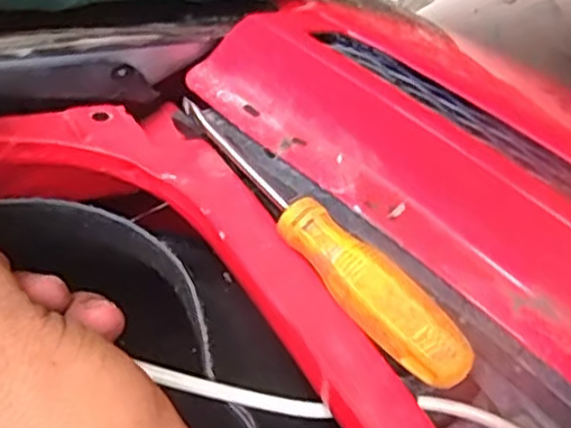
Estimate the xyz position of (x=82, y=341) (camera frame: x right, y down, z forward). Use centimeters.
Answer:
(-4.8, 3.0, 17.3)

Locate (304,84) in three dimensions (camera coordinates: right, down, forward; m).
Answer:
(0.009, -0.058, 0.324)

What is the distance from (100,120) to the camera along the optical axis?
0.32 m

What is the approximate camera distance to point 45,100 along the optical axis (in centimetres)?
31.7

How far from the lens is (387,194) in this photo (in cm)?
29.9

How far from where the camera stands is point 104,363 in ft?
0.56

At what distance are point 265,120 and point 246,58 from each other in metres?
0.03

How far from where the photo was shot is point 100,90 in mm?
326

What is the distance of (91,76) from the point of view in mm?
320

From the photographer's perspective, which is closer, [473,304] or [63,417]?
[63,417]

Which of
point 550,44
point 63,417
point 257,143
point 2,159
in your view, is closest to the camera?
point 63,417

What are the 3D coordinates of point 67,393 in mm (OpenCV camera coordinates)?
(-48, 40, 161)

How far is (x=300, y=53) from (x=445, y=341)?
0.15m

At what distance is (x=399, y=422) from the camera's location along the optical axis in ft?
0.81

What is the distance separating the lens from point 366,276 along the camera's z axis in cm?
26.3

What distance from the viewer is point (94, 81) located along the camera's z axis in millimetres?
322

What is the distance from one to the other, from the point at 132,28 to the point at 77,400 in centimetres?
20.2

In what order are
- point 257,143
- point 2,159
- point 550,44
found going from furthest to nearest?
point 550,44 → point 257,143 → point 2,159

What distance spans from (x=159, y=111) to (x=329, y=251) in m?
0.14

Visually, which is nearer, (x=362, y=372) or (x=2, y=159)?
(x=362, y=372)

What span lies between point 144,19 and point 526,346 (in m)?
0.21

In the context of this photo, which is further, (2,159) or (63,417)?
(2,159)

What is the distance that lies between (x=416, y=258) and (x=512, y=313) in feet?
0.14
